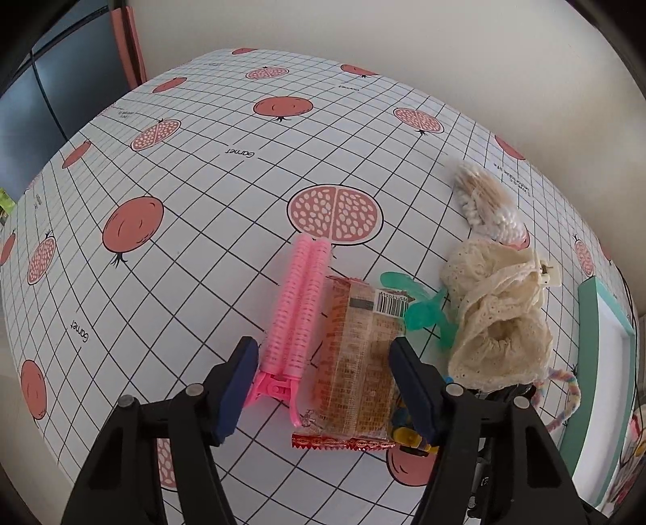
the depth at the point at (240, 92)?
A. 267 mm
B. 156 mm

A

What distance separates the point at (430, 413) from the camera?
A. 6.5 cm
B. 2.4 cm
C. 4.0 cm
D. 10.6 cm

A

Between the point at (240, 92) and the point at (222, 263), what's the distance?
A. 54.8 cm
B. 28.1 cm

B

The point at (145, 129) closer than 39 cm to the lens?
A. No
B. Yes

B

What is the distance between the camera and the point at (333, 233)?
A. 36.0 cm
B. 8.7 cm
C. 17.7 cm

C

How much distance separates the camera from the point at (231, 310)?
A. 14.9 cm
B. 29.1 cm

A

